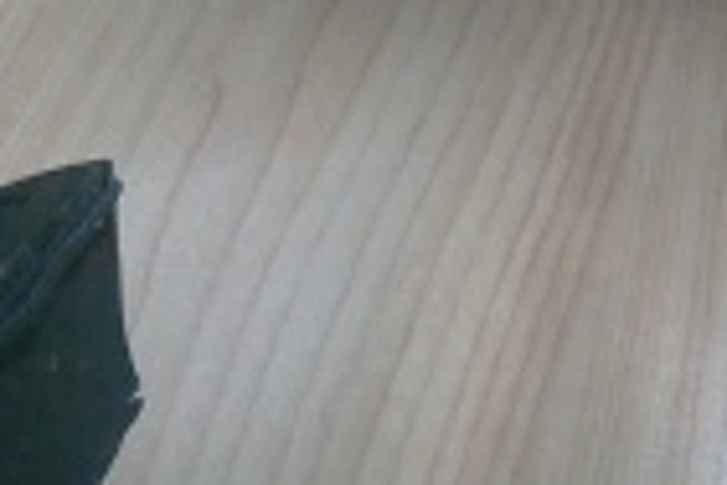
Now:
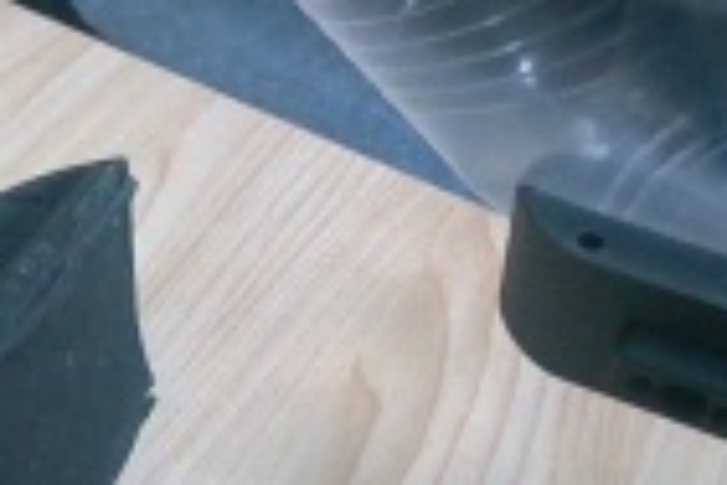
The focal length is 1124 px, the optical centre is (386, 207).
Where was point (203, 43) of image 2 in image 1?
out of view
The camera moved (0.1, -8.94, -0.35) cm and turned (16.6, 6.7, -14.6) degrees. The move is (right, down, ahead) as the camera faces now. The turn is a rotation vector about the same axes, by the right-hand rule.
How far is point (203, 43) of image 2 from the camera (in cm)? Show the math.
Same point in image 1: out of view, so can't triangulate
Depth ~ 150.0 cm
